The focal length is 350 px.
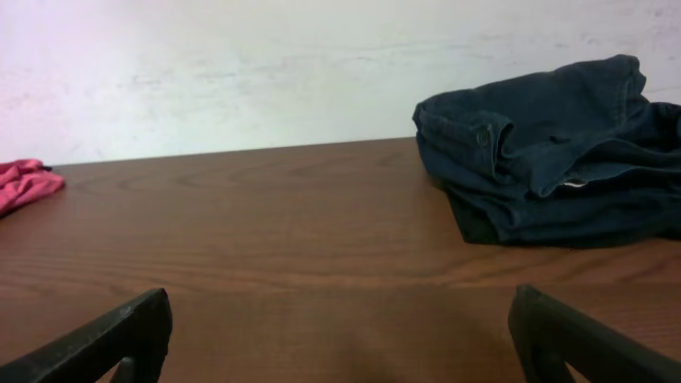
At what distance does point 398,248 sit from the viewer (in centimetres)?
36.5

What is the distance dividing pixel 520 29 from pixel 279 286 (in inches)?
19.61

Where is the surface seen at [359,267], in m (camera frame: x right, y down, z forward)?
(0.022, 0.078, 0.348)

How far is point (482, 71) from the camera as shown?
0.542 meters

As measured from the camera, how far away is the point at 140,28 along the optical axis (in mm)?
551

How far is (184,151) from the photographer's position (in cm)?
66.2

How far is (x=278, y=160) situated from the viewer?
1.947ft

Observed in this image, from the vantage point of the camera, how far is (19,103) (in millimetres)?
640

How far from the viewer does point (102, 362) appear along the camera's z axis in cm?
6.9

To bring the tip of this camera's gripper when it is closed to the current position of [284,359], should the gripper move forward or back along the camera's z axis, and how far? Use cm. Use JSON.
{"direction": "forward", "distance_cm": 17.5}

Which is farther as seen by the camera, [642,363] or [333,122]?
[333,122]

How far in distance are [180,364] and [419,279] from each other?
217mm

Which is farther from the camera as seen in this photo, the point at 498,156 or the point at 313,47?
the point at 313,47

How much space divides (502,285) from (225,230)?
0.316 metres

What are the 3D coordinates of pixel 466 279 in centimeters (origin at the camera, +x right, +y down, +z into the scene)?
(12.0, 8.3, 31.8)

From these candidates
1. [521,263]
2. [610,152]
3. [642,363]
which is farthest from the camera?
[521,263]

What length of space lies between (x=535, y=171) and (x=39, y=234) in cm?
61.3

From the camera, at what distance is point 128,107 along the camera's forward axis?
0.626 meters

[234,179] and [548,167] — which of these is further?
[234,179]

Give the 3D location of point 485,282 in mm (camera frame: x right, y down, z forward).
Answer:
(135, 84, 312)

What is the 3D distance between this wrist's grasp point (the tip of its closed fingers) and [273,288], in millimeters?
256

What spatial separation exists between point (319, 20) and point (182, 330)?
45.5 cm

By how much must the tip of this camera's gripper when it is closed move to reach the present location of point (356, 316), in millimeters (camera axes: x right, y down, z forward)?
(17, 74, 202)

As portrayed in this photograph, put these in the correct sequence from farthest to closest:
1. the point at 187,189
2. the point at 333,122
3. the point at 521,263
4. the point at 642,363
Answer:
the point at 333,122 > the point at 187,189 > the point at 521,263 > the point at 642,363

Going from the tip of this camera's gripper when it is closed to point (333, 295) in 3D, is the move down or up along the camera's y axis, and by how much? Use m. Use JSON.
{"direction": "down", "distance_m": 0.063}

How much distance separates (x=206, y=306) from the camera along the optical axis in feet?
1.067

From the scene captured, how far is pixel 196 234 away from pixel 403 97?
383 millimetres
